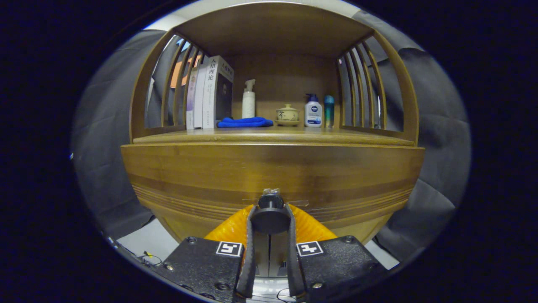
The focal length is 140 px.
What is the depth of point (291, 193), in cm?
15.1
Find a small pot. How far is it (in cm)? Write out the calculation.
Position in the image: (286, 114)
Endpoints: (276, 112), (299, 112)
Apparent size = 299 - 276 = 23 px
Real size ≈ 7.3 cm
Distance = focal length × real size / apparent size = 140 × 7.3 / 23 = 44.4 cm
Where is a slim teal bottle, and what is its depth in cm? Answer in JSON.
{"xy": [329, 100], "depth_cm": 43.3}
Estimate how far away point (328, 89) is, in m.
0.45
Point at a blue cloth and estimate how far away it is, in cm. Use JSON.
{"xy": [249, 122], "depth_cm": 34.8}
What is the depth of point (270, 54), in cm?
40.9
